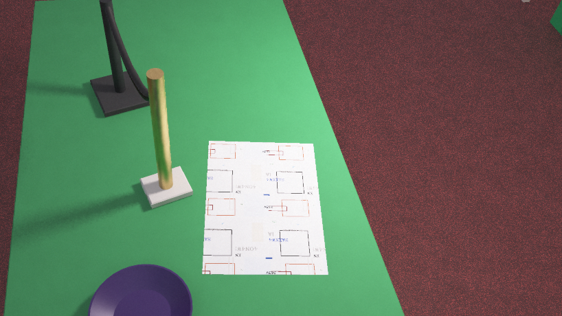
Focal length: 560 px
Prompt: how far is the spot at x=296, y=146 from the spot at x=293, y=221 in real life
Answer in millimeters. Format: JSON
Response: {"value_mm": 182}

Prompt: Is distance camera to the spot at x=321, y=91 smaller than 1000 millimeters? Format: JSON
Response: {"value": false}

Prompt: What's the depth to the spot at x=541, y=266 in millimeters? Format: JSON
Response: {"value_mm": 1808}

